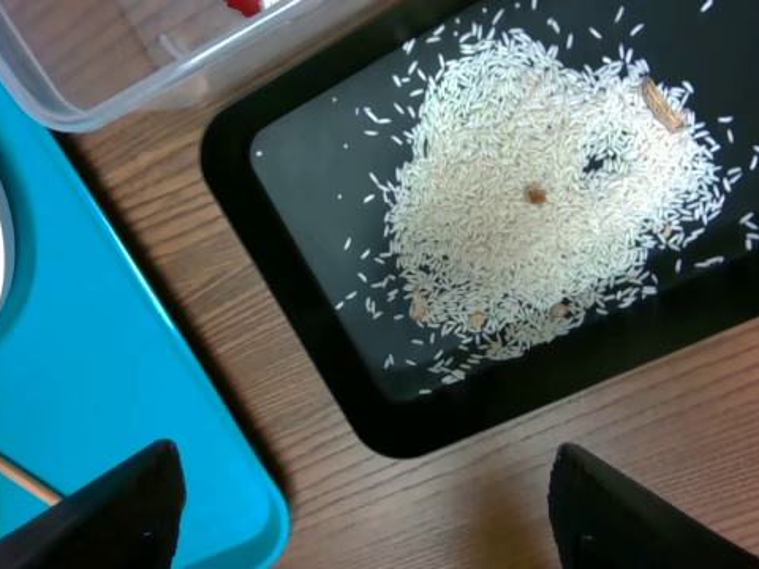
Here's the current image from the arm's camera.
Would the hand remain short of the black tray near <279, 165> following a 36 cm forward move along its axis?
No
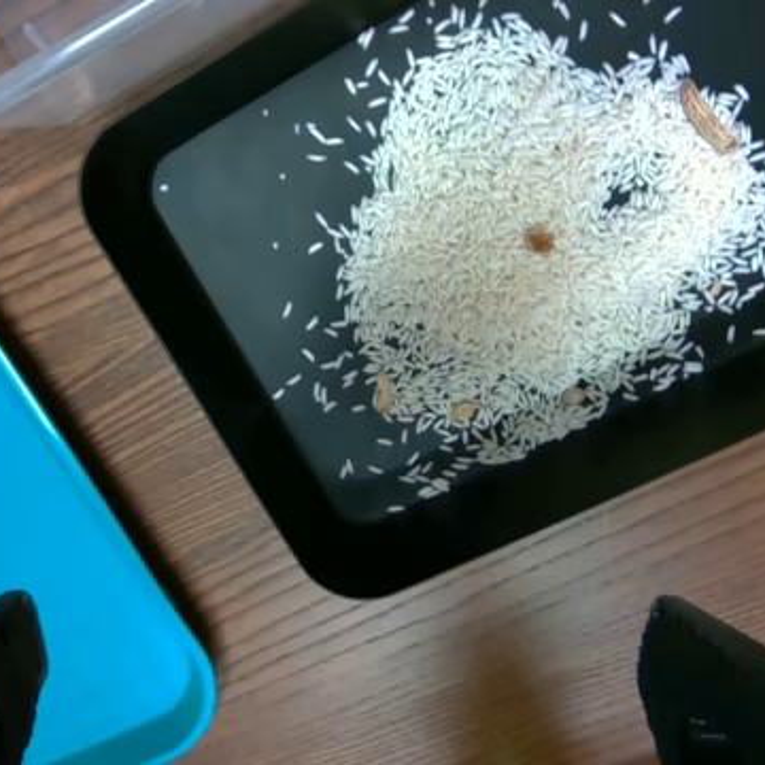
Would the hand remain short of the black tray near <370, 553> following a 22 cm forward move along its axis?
No
